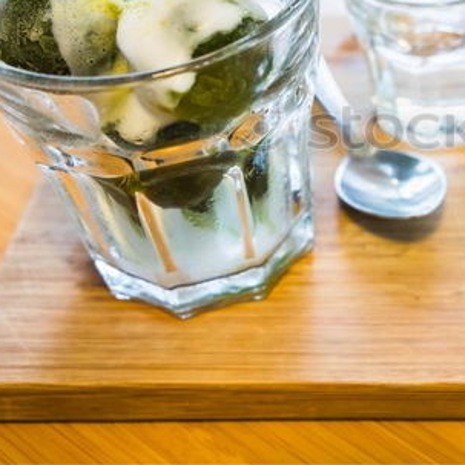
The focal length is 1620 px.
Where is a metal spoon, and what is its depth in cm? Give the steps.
Location: (378, 166)
Edges: (315, 75), (421, 215)
Apparent size = sqrt((421 - 315)**2 + (215 - 75)**2) = 176 px
Physical size ~ 4.7 cm
Depth = focal length * physical size / apparent size = 1620 * 4.7 / 176 = 43.3 cm
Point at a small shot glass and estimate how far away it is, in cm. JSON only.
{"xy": [433, 13], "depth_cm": 45.9}
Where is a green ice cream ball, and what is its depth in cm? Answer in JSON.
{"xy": [60, 17], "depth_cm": 35.2}
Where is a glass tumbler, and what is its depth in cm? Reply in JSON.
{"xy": [189, 169], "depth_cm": 37.9}
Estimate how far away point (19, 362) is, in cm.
38.9
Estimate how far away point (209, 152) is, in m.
0.38
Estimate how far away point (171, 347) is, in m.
0.39
